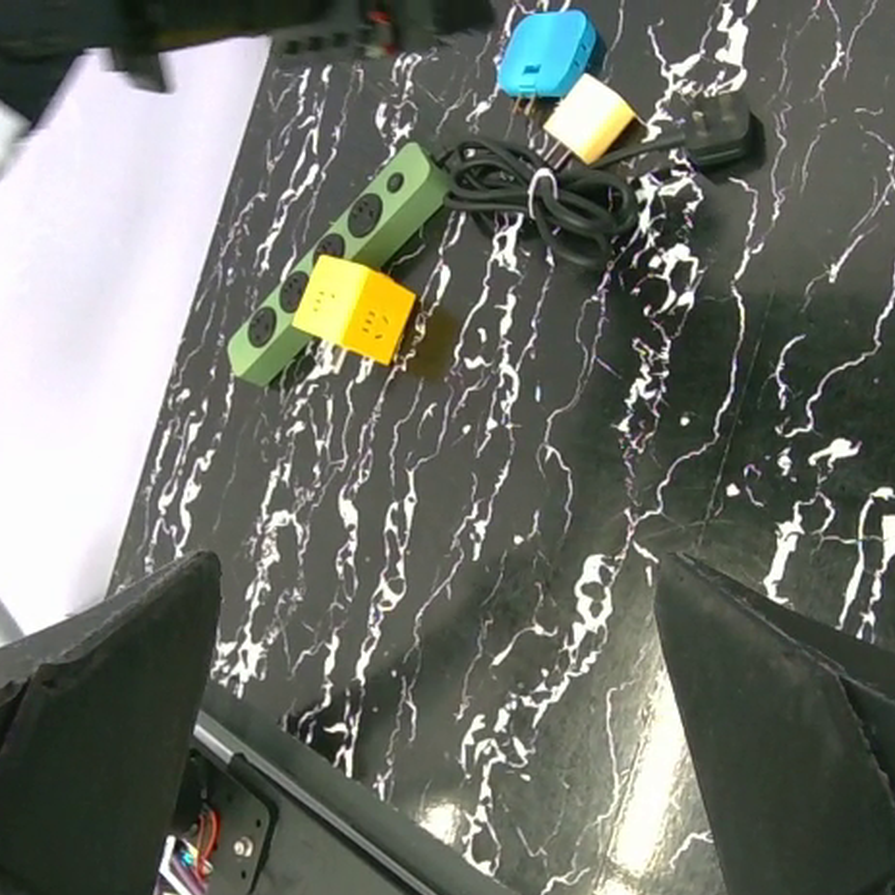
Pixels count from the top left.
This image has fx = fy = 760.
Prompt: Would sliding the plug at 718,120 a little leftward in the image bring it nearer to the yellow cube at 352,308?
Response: Yes.

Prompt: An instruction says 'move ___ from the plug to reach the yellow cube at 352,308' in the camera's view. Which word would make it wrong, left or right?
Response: Right.

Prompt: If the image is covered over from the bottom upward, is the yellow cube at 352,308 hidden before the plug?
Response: Yes.

